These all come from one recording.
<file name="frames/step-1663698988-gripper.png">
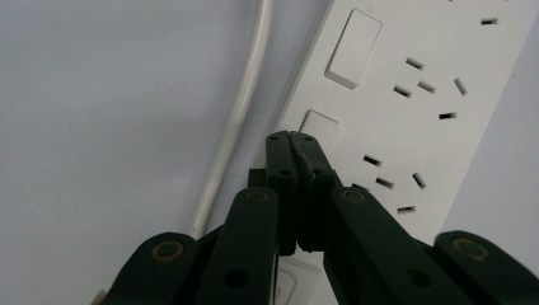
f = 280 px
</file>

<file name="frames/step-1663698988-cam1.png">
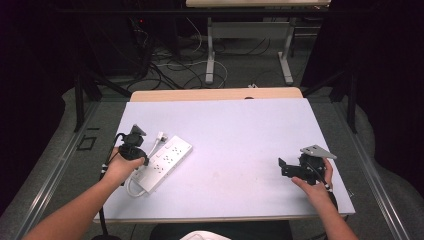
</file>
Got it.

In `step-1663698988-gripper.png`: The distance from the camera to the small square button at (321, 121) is 111 mm.
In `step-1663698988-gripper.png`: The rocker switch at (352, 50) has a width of 13 mm.
